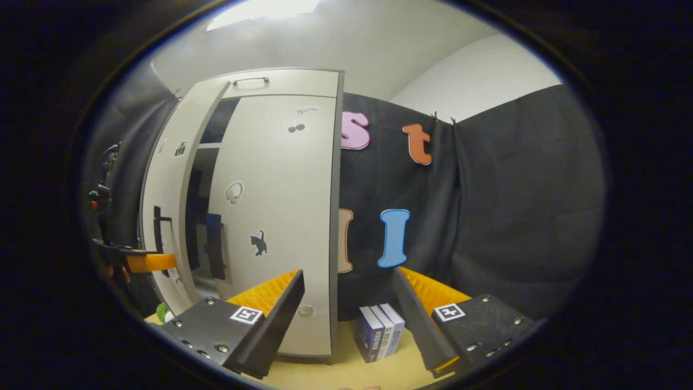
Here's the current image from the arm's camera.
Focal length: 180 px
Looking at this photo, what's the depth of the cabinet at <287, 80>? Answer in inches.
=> 14.4
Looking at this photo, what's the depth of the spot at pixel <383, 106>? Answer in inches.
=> 32.5
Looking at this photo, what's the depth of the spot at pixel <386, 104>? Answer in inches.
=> 33.0
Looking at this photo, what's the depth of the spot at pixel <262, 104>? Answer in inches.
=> 13.0
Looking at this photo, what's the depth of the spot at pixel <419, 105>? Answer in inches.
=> 56.8
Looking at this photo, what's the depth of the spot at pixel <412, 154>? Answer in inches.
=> 31.8
